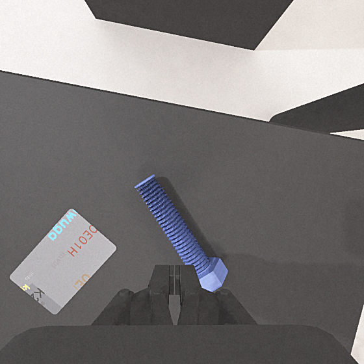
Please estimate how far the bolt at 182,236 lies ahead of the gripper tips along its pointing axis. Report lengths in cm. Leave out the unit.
6.3
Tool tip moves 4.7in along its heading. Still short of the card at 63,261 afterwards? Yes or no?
No
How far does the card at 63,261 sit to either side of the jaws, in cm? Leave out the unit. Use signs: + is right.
-9.9
